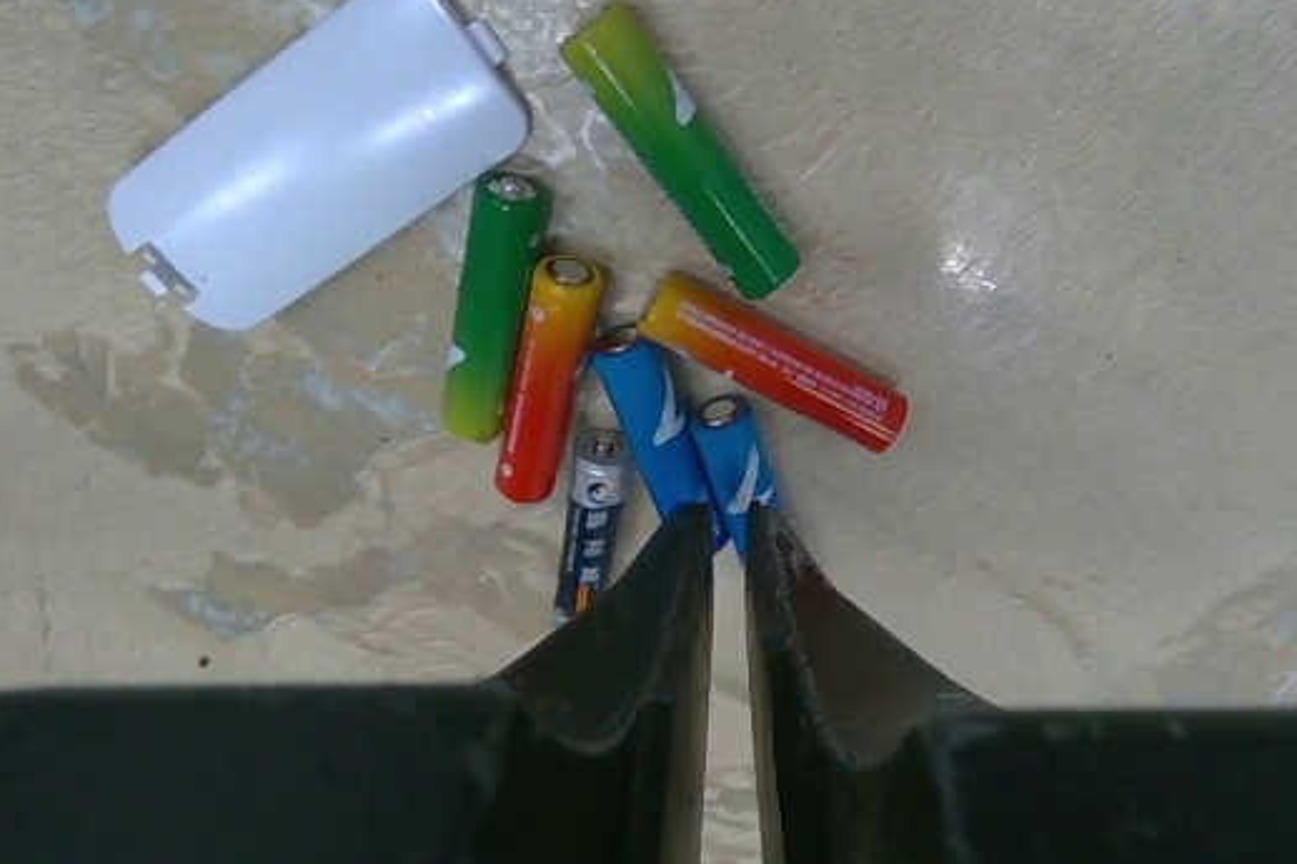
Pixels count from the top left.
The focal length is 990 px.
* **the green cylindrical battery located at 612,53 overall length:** 4.2 centimetres
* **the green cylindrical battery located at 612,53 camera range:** 12.2 centimetres
